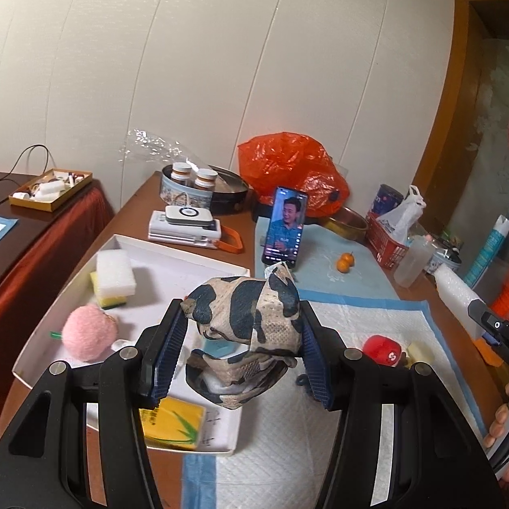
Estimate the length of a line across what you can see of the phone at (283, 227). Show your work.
Real span ≈ 7.4 cm
Edge pixels: (268, 224), (302, 231)
Span in the image = √((302 − 268)² + (231 − 224)²) = 35 px
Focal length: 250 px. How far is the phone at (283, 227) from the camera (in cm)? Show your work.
Distance from the camera = focal length × real span ÷ span in the image = 250 × 7.4 ÷ 35 = 52.9 cm
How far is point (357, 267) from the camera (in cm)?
62.8
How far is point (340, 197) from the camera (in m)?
0.662
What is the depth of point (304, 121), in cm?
77.6
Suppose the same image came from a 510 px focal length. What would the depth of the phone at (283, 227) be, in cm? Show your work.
Distance from the camera = focal length × real span ÷ span in the image = 510 × 7.4 ÷ 35 = 107.8 cm
